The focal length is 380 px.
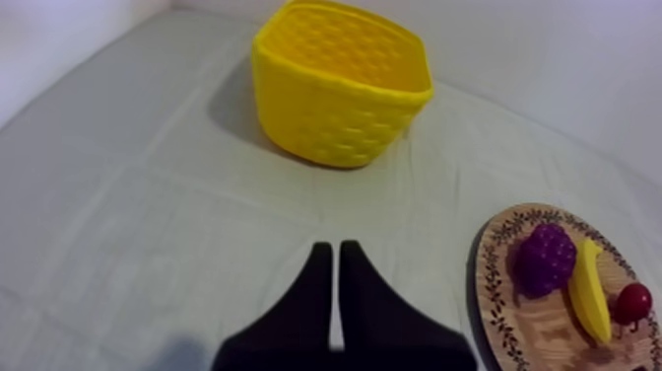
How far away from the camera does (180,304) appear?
271 millimetres

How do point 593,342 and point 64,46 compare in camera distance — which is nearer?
point 593,342

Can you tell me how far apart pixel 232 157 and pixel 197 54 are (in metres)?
0.239

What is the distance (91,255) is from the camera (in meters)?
0.275

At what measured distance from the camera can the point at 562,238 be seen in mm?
357

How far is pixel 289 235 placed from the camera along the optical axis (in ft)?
1.146

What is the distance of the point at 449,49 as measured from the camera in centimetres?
63.5

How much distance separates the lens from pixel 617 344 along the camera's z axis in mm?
324

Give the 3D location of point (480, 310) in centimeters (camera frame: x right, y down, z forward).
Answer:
(13.9, 11.3, 32.2)

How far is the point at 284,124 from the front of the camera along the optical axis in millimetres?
391

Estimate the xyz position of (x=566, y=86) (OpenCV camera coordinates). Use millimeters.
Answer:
(460, -198, 618)

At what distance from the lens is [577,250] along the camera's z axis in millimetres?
393

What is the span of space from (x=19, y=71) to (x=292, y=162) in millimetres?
369

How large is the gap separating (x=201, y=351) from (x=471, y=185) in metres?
0.381

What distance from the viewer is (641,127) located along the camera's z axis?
62.0 cm

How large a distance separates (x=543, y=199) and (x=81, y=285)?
573mm

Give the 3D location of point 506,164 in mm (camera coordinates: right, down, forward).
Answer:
(270, -37, 539)

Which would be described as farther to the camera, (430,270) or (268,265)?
(430,270)

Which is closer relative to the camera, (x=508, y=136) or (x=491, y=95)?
(x=508, y=136)

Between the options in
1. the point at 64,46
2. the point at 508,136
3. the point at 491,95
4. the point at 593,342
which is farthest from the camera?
the point at 491,95

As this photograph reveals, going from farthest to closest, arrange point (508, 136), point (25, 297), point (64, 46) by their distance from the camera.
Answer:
1. point (508, 136)
2. point (64, 46)
3. point (25, 297)

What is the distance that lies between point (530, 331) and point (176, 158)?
1.327 ft

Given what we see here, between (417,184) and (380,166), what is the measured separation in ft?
0.161
